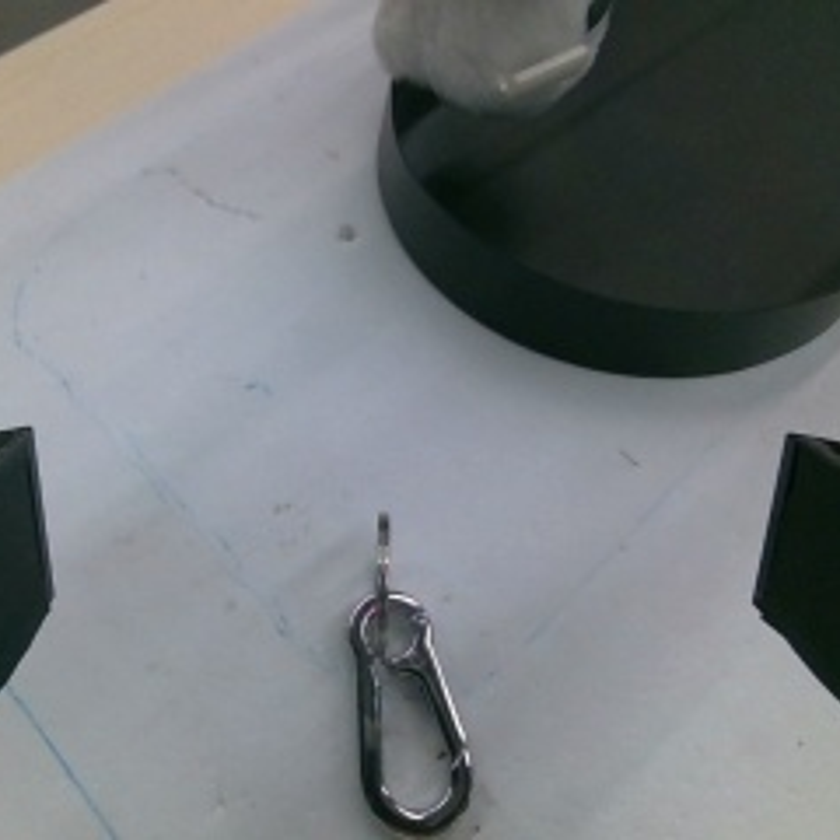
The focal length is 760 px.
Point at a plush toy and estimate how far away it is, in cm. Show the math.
Location: (498, 54)
Edges: (383, 57), (593, 57)
Apparent size = 593 − 383 = 210 px
True size ≈ 5.3 cm
Depth = focal length × true size ÷ apparent size = 760 × 5.3 ÷ 210 = 19.2 cm
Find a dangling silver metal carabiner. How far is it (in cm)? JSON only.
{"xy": [414, 663], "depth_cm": 16.9}
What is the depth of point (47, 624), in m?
0.176
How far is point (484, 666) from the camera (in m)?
0.168
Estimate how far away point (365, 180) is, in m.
0.239
